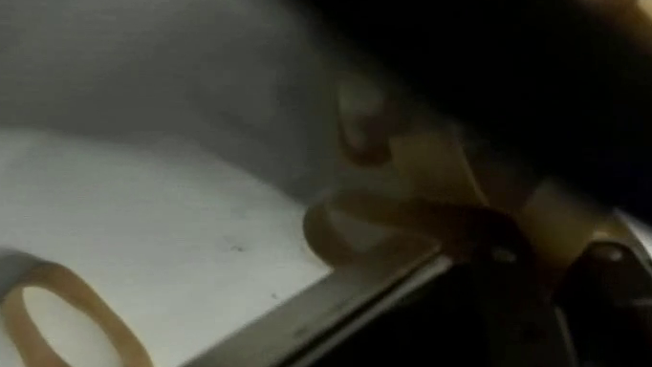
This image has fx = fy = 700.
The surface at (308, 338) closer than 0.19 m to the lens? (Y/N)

Y.

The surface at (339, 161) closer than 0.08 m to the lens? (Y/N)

N.

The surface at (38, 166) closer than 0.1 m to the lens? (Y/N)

N.

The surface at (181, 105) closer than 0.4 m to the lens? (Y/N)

Y.

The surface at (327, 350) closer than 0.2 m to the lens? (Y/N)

Y.

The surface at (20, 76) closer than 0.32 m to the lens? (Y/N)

Y.

